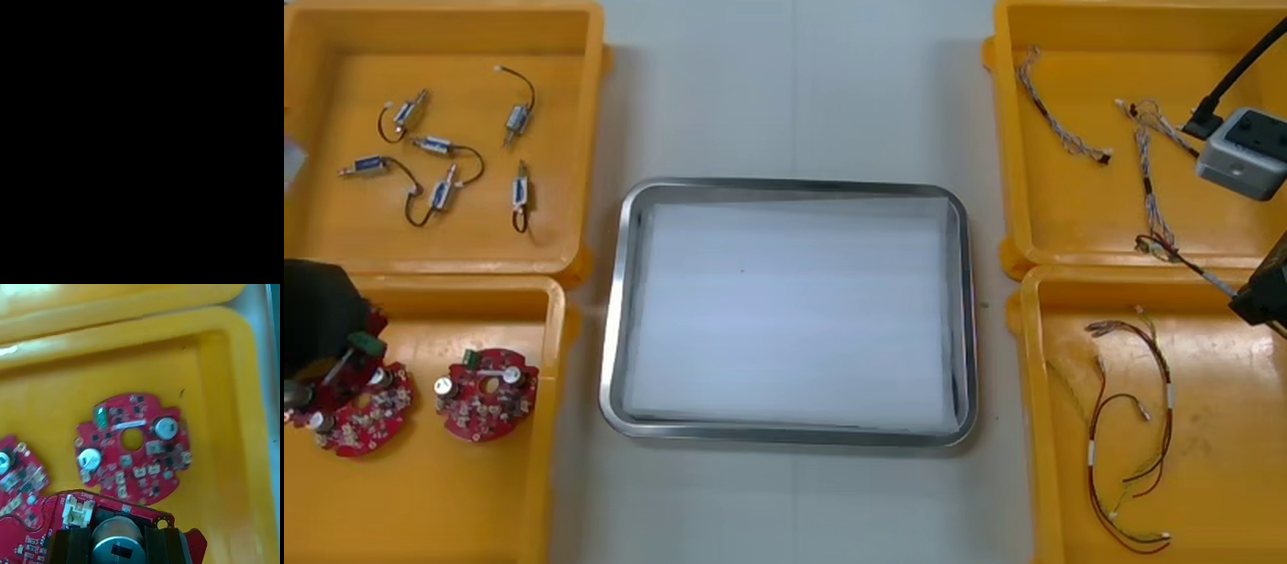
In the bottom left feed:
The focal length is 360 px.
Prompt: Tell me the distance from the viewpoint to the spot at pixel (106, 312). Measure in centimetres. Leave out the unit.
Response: 21.2

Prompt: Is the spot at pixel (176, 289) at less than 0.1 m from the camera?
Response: no

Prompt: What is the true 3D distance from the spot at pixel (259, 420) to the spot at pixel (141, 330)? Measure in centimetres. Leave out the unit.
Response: 9.8

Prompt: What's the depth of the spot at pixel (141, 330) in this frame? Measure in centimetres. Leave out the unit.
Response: 21.7

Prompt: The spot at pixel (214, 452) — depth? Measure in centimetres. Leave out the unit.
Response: 30.9

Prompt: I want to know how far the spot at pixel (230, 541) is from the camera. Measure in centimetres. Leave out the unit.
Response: 32.1

